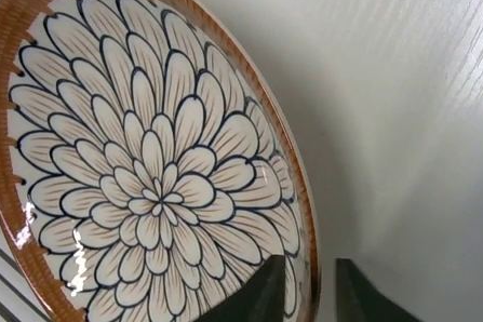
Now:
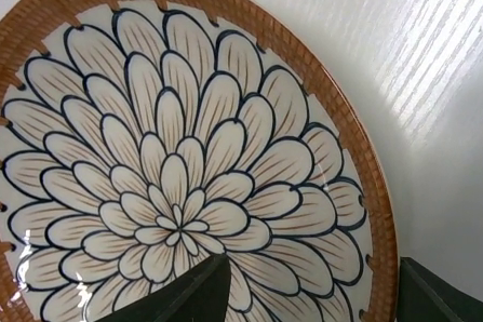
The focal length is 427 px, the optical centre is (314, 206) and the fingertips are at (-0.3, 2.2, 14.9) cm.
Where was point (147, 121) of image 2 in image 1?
[126, 100]
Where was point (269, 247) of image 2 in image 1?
[234, 219]
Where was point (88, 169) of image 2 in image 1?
[87, 145]
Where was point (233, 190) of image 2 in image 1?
[200, 164]
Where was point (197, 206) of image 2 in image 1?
[172, 180]
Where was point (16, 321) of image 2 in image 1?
[40, 280]
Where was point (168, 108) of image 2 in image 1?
[140, 87]
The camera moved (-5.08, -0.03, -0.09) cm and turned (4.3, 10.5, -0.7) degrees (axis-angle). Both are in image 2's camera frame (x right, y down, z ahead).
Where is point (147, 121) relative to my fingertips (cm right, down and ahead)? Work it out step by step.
Same point in image 1: (126, 100)
Lens distortion: small
Without the rotation = (126, 100) rotated by (-4.3, -10.5, 0.7) degrees = (29, 121)
Shift in x = 29 - 147 = -118 px
Pixels from centre = 29 - 314 = -285 px
Depth = (focal length · move right - pixels from centre · move ahead) / shift = (427 · (-5.08) - (-285) · (-0.09)) / (-118) = (-2169.16 - 25.65) / (-118) = -2194.81 / (-118) = 18.6 cm
Right of the camera = (x - centre x) · depth / focal length = (147 - 314) · 18.6 / 427 = -7.3 cm
Down from the camera = (y - centre y) · depth / focal length = (121 - 206) · 18.6 / 427 = -3.7 cm
From the fingertips = (right, down, depth) - fingertips = (-7.3, -3.7, 18.6) - (-0.3, 2.2, 14.9) = (-7.0, -5.9, 3.7) cm
Is that point where the fingertips would close? no
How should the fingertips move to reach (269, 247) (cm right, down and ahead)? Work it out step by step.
Same point in image 1: (234, 219)
Lens distortion: small
Without the rotation = (234, 219) rotated by (-4.3, -10.5, 0.7) degrees = (148, 251)
Shift in x = 148 - 269 = -121 px
Pixels from centre = 148 - 314 = -166 px
Depth = (focal length · move right - pixels from centre · move ahead) / shift = (427 · (-5.08) - (-166) · (-0.09)) / (-121) = (-2169.16 - 14.94) / (-121) = -2184.1 / (-121) = 18.1 cm
Right of the camera = (x - centre x) · depth / focal length = (269 - 314) · 18.1 / 427 = -1.9 cm
Down from the camera = (y - centre y) · depth / focal length = (247 - 206) · 18.1 / 427 = 1.7 cm
From the fingertips = (right, down, depth) - fingertips = (-1.9, 1.7, 18.1) - (-0.3, 2.2, 14.9) = (-1.6, -0.5, 3.2) cm
Is that point where the fingertips would close? no
